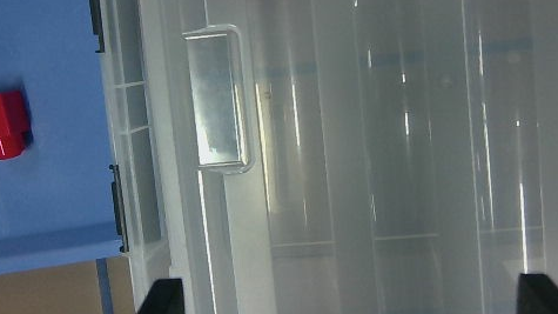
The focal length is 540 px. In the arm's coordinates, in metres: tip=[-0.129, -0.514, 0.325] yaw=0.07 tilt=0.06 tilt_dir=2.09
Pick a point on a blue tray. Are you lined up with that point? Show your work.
Blue tray: pixel (8, 19)
Going straight down, the gripper lands at: (332, 135)
Offset right in the picture ≈ -0.285 m
Offset up in the picture ≈ 0.109 m
Picture right, in the arm's axes = (cos(yaw), sin(yaw)) = (cos(0.07), sin(0.07)) = (0.998, 0.070)
Picture up, in the arm's axes = (-sin(yaw), cos(yaw)) = (-0.070, 0.998)
Move = offset right × picture right + offset up × picture up = -0.285 × (0.998, 0.070) + 0.109 × (-0.070, 0.998) = (-0.292, 0.089) m
New position = tip + move = (-0.129, -0.514) + (-0.292, 0.089) = (-0.421, -0.425) m
Length of the move = √((-0.292)² + 0.089²) = 0.305 m
Lined up (within 0.02 m)? 0.305 ≥ 0.02, so no
